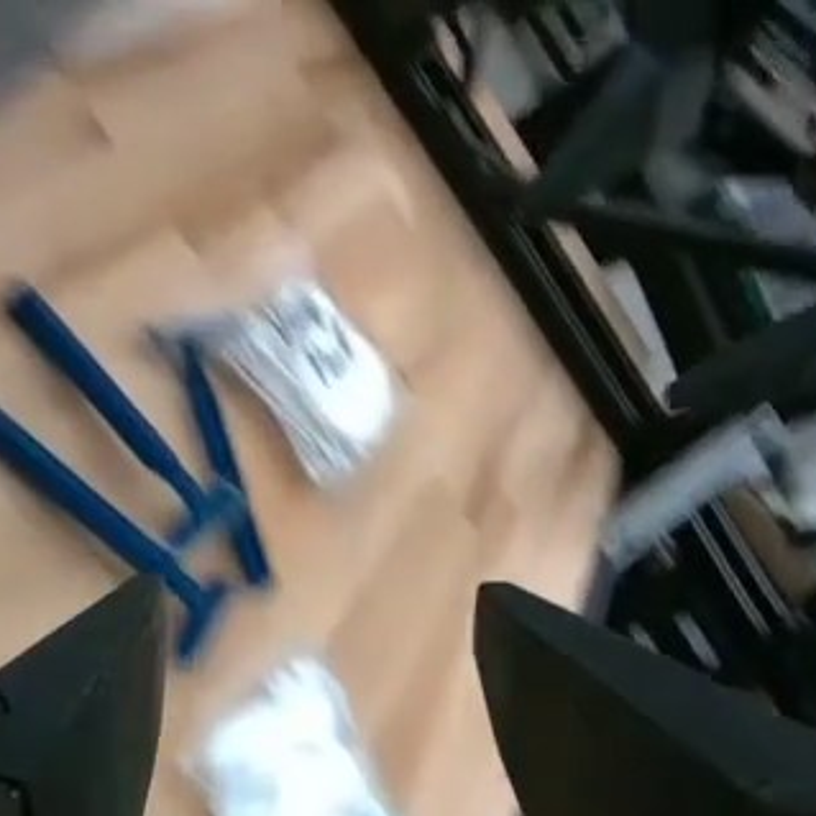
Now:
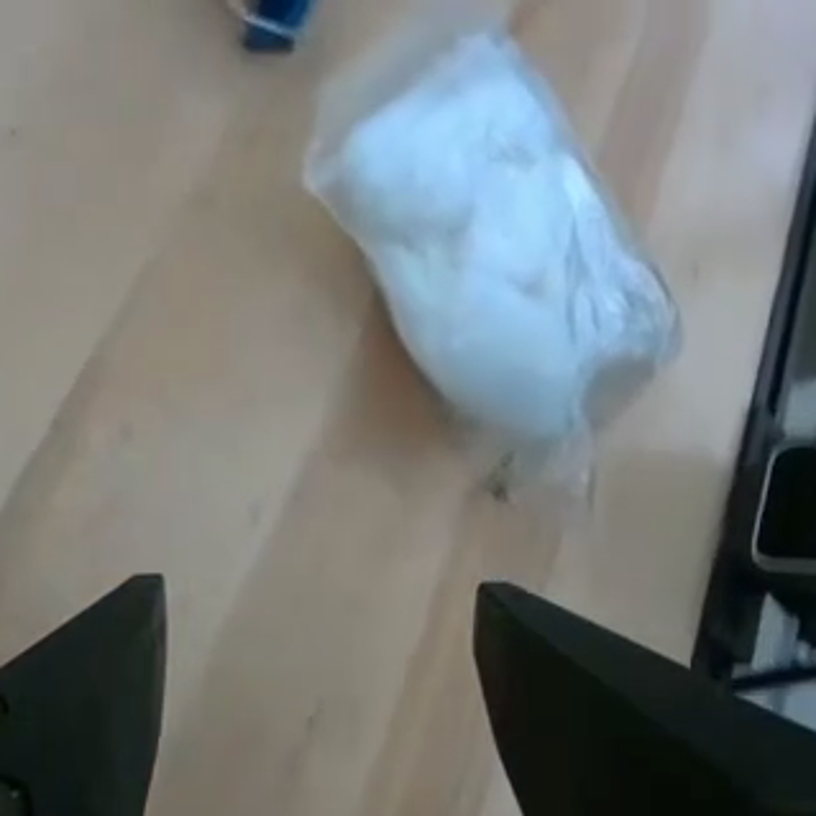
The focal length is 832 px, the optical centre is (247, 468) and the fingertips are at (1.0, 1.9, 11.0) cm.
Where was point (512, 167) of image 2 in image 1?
[305, 754]
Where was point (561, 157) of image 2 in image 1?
[339, 749]
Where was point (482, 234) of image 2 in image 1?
[281, 801]
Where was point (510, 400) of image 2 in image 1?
out of view
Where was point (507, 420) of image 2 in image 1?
out of view
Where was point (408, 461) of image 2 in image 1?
out of view
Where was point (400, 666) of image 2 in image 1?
out of view
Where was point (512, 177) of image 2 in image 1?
[305, 760]
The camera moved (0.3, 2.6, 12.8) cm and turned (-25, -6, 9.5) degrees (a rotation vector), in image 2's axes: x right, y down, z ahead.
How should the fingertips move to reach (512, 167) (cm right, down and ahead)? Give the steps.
Match in image 1: (305, 754)
Lens distortion: small
With the camera's turn undone = (305, 754) rotated by (25, 6, -9.5) degrees = (405, 363)
Shift in y = 363 - 167 = 196 px
Pixels from centre = 363 - 468 = -105 px
Depth = (focal length * move down - pixels from centre * move ahead) / shift = (832 * 2.6 - (-105) * 12.8) / 196 = (2163.2 - (-1344)) / 196 = 3507.2 / 196 = 17.9 cm
Right of the camera = (x - centre x) * depth / focal length = (512 - 247) * 17.9 / 832 = 5.7 cm
Down from the camera = (y - centre y) * depth / focal length = (167 - 468) * 17.9 / 832 = -6.5 cm
From the fingertips = (right, down, depth) - fingertips = (5.7, -6.5, 17.9) - (1.0, 1.9, 11.0) = (4.7, -8.4, 6.9) cm
Between the fingers? no
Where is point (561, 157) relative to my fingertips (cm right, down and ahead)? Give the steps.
Match in image 1: (339, 749)
Lens distortion: small
With the camera's turn undone = (339, 749) rotated by (25, 6, -9.5) degrees = (438, 353)
Shift in y = 353 - 157 = 196 px
Pixels from centre = 353 - 468 = -115 px
Depth = (focal length * move down - pixels from centre * move ahead) / shift = (832 * 2.6 - (-115) * 12.8) / 196 = (2163.2 - (-1472)) / 196 = 3635.2 / 196 = 18.5 cm
Right of the camera = (x - centre x) * depth / focal length = (561 - 247) * 18.5 / 832 = 7.0 cm
Down from the camera = (y - centre y) * depth / focal length = (157 - 468) * 18.5 / 832 = -6.9 cm
From the fingertips = (right, down, depth) - fingertips = (7.0, -6.9, 18.5) - (1.0, 1.9, 11.0) = (6.0, -8.8, 7.5) cm
Between the fingers? no
